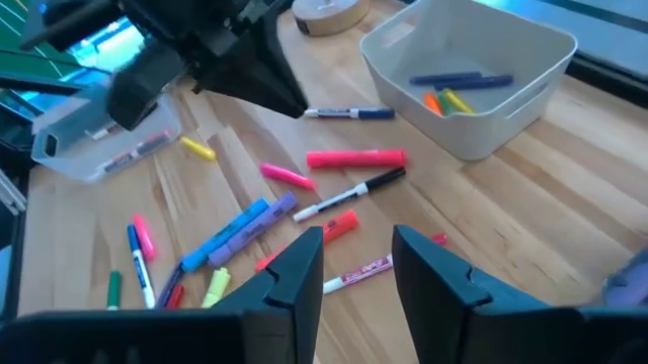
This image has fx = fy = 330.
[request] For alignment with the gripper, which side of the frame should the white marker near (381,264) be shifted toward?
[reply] left
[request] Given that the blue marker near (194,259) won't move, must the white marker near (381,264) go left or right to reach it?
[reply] left
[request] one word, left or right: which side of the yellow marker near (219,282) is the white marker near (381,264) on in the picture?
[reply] right
